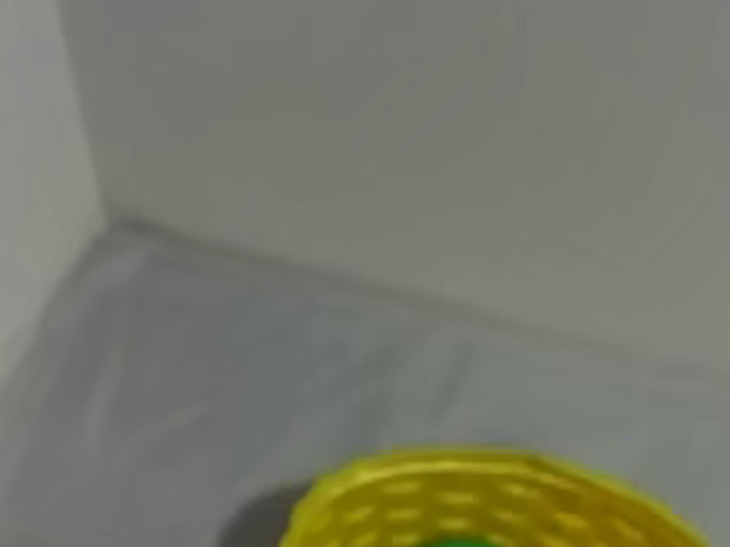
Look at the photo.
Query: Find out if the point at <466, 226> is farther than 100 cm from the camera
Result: no
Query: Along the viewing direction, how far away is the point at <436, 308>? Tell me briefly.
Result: 61.1 cm, roughly.
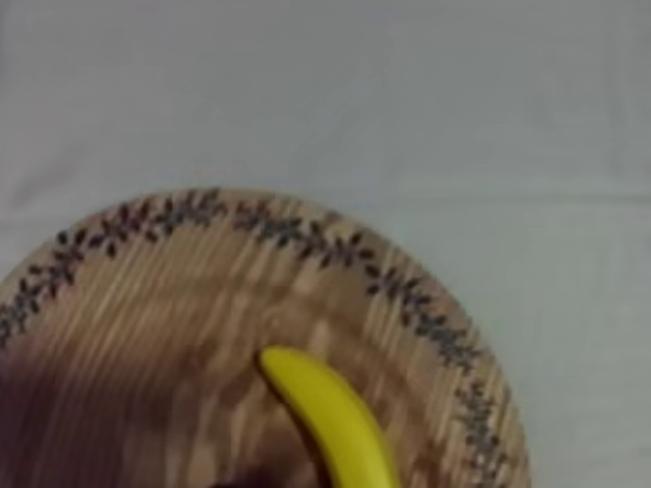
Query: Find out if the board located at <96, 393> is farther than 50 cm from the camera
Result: no
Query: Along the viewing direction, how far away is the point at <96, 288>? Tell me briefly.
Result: 39.0 cm, roughly.
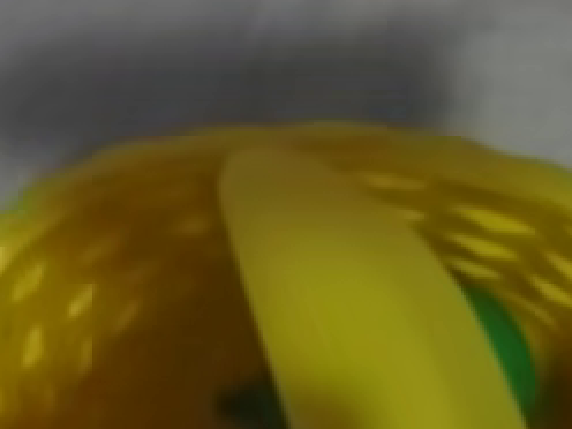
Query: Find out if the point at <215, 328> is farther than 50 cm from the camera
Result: no
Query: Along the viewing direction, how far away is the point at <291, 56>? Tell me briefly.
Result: 32.3 cm, roughly.
